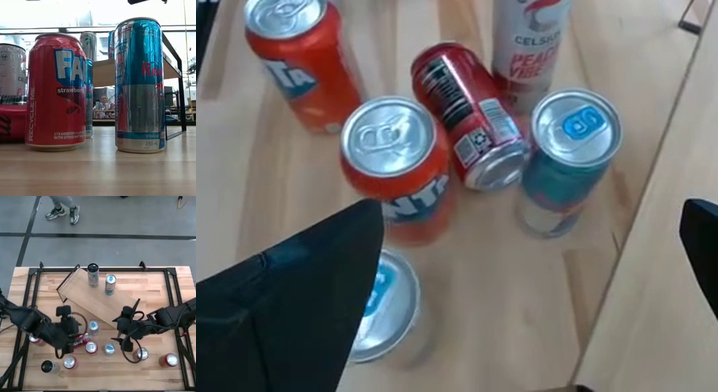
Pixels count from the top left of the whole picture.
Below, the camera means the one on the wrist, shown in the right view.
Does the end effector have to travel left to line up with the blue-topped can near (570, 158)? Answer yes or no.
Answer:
no
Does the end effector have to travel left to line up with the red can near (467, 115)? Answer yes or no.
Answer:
yes
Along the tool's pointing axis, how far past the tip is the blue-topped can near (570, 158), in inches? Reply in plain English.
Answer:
Projected onto the approach axis, the distance from the fingertips to the blue-topped can near (570, 158) comes to 5.0 in.
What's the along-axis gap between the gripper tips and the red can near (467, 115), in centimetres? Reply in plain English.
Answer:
The fingertips would come level with the red can near (467, 115) after a forward move of 21.8 cm.
